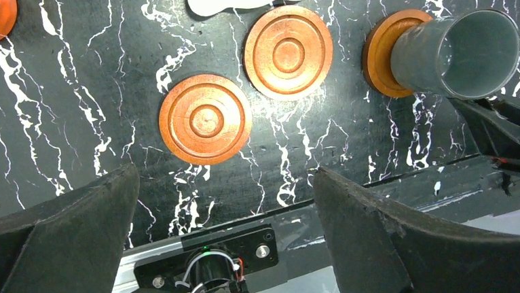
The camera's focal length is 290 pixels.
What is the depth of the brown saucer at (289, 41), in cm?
32.7
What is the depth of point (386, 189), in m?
0.45
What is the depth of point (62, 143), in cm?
33.0
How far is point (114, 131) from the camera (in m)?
0.34
